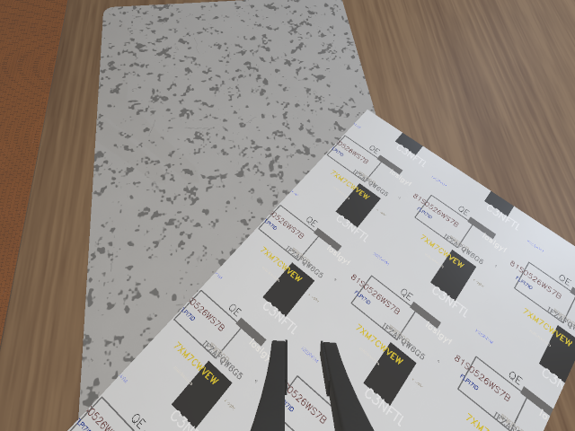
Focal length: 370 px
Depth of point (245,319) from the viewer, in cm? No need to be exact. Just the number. 23
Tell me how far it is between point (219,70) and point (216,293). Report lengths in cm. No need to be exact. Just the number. 19
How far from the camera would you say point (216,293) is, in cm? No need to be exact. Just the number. 24
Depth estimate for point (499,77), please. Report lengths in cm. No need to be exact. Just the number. 32
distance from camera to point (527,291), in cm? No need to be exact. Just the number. 25
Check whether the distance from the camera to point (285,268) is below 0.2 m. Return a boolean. False
